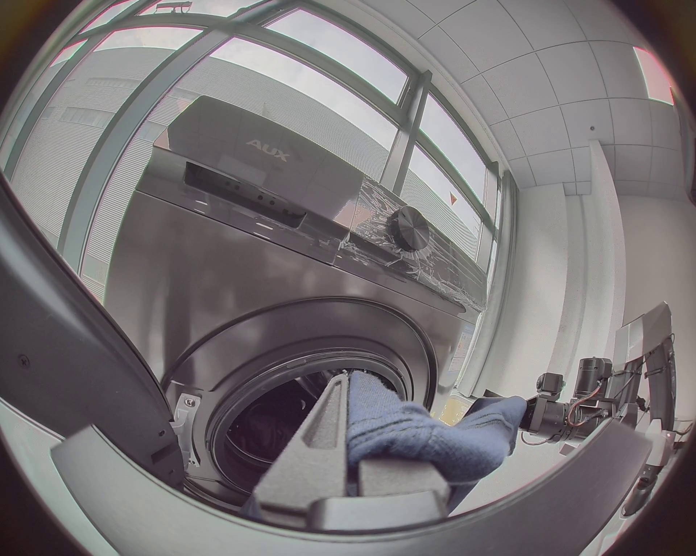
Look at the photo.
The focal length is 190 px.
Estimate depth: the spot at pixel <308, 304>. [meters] Roughly 0.191 m.
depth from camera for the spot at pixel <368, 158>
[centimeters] Roughly 111.0 cm.
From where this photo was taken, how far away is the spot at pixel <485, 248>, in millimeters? Roughly 1810 mm.
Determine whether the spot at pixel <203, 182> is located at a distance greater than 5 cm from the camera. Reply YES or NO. YES.
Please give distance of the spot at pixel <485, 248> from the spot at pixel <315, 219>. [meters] Roughly 2.297 m.
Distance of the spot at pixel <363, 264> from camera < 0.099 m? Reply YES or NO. NO.
